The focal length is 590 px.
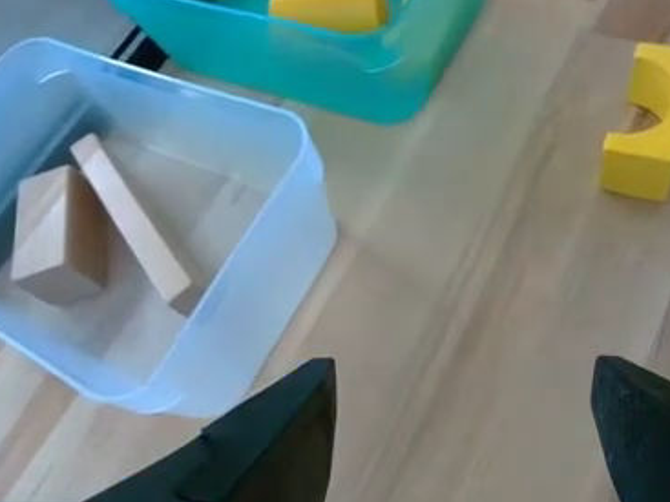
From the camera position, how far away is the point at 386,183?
11.40 inches

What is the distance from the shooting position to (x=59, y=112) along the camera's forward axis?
0.345 metres

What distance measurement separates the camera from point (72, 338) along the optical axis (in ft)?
1.001

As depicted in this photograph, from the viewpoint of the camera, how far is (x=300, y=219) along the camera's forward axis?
24.5 centimetres

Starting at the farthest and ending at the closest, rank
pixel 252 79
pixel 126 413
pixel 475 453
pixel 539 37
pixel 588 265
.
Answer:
pixel 252 79 > pixel 539 37 > pixel 126 413 > pixel 588 265 > pixel 475 453

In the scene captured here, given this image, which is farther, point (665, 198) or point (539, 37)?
point (539, 37)

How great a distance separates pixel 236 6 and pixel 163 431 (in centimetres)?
26.4

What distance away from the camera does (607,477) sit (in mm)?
196

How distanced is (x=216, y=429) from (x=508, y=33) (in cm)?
29.2

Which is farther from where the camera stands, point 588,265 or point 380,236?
point 380,236

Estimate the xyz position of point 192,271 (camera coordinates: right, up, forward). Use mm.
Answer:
(-66, -10, 294)

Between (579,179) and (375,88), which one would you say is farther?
(375,88)

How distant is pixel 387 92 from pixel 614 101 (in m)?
0.108

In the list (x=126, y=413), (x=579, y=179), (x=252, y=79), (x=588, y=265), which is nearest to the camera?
(x=588, y=265)

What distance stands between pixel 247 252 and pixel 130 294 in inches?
4.39

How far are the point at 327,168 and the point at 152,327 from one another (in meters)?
0.114

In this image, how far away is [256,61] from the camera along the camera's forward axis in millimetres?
314

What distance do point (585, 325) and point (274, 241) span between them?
127mm

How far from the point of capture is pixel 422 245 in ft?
0.874

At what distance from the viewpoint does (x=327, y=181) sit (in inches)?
11.89

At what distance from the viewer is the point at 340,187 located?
29.7 centimetres

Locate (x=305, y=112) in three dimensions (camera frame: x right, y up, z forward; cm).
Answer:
(-1.4, 7.5, 33.1)

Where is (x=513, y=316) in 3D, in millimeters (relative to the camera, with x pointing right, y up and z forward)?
(74, -27, 236)
